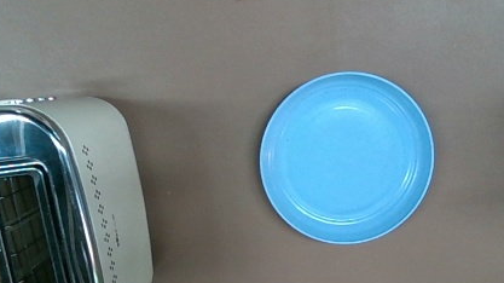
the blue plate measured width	0.199 m
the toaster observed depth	0.365 m
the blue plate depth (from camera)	0.545 m
